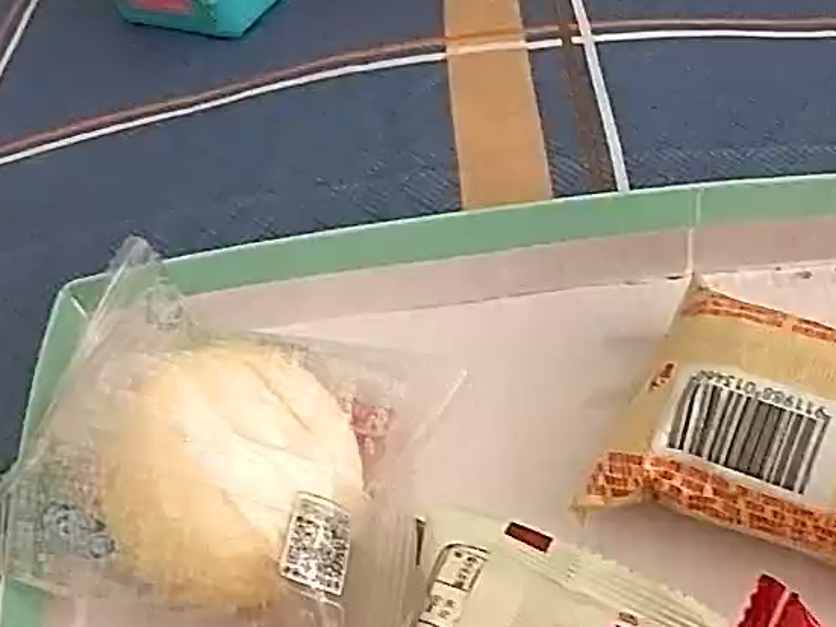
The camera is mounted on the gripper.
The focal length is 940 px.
Which half of the photo would a careless crop have to discard to lose the tan packet @ (x=798, y=433), right or left?
=> right
If the pale round bun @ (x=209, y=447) were pulled directly toward the tan packet @ (x=798, y=433), would it move to the right or left in the image?
=> right
